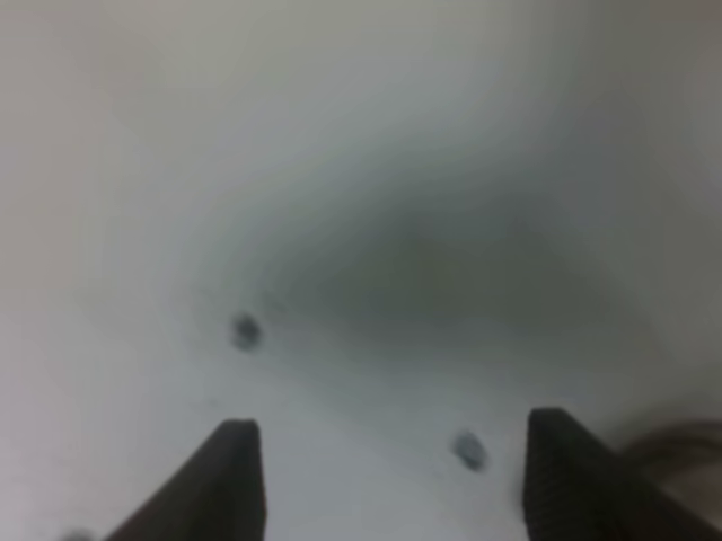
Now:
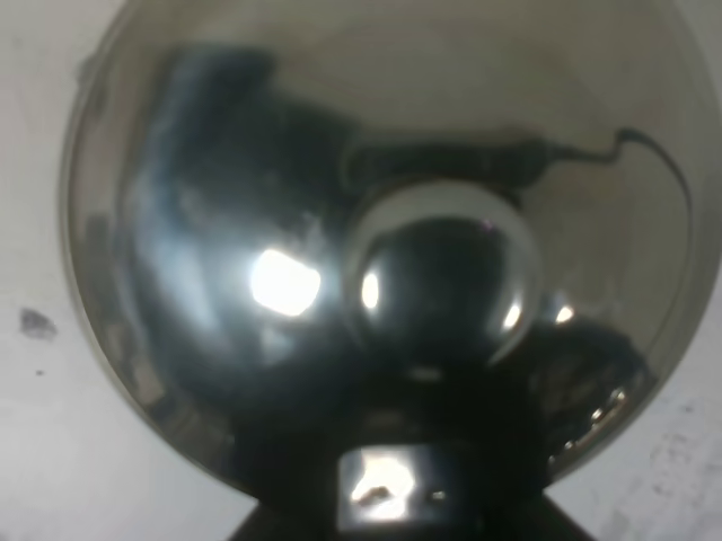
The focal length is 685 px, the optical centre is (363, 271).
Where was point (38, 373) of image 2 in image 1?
out of view
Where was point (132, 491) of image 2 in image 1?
out of view
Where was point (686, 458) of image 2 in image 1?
out of view
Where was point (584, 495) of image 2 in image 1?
out of view
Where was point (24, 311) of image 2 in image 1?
out of view
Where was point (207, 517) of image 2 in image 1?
out of view
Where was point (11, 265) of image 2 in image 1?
out of view
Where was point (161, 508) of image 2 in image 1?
out of view
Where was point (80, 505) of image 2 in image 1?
out of view
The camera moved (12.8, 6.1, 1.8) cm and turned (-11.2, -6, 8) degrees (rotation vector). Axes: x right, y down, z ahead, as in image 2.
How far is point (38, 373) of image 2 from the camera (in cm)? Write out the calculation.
Match in image 1: out of view, so can't triangulate
Depth by eye ≈ 20.2 cm
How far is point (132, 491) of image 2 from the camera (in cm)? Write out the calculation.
Match in image 1: out of view, so can't triangulate
Depth by eye ≈ 21.5 cm
